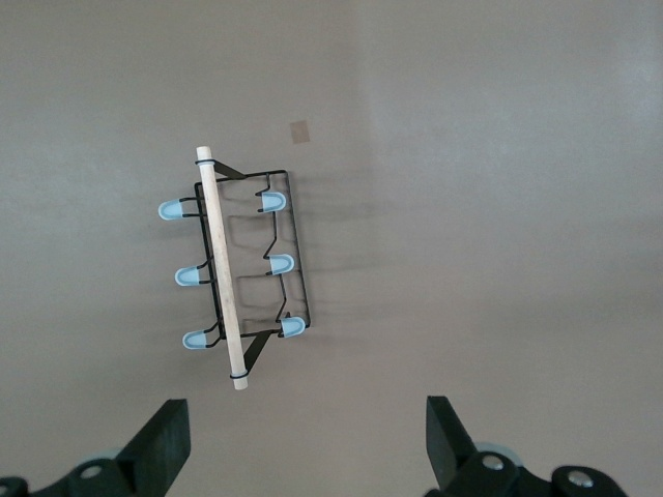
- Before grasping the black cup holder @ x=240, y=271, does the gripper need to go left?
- yes
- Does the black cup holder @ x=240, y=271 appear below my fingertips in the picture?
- no
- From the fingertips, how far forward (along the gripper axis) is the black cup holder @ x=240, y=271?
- about 415mm
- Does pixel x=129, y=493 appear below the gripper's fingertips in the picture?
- yes
